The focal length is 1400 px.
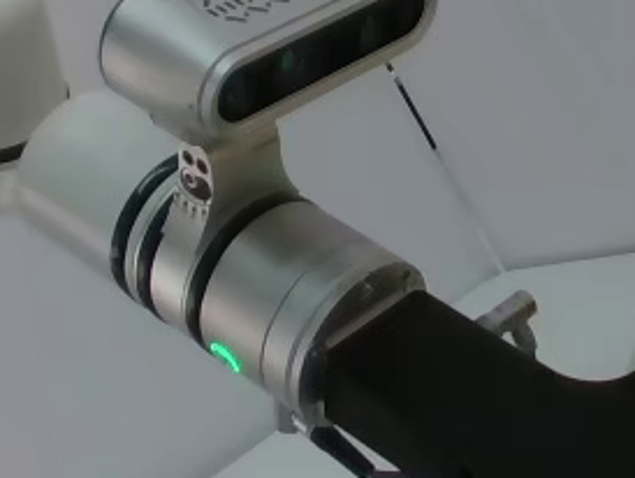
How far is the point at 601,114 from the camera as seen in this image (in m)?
0.916

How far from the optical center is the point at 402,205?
1.105 metres

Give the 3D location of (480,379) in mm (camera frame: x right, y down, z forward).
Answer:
(44, 38, 374)

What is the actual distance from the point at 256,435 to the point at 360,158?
8.90 inches

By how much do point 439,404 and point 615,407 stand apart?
4.7 cm

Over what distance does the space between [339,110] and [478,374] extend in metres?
0.725

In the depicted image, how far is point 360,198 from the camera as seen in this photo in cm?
109.2

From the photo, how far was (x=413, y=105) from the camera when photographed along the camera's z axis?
1106 mm

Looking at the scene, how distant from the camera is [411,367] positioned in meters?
0.383

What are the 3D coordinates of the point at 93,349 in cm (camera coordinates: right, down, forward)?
(-15.5, 7.8, 100.9)

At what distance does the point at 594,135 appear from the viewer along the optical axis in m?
0.933

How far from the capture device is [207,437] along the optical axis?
103.7 centimetres

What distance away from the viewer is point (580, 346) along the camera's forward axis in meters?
0.835

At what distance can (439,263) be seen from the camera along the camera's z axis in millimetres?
1116

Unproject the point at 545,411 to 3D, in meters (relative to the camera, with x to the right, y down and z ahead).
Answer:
(0.059, 0.045, 0.362)
